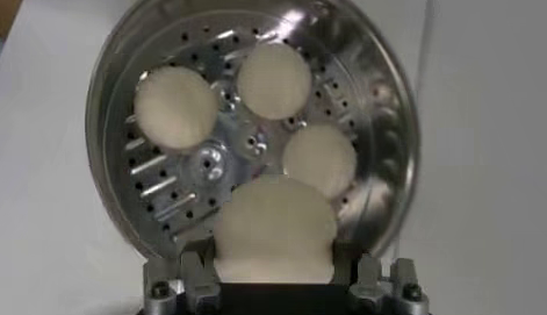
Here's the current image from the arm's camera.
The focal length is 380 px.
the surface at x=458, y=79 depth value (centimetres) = 63.0
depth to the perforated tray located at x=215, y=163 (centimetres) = 37.1
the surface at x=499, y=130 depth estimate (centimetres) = 63.7
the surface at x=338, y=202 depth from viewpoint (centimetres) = 40.3
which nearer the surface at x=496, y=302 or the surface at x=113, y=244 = surface at x=113, y=244
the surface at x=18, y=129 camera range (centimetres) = 45.1
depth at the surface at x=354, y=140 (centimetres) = 42.0
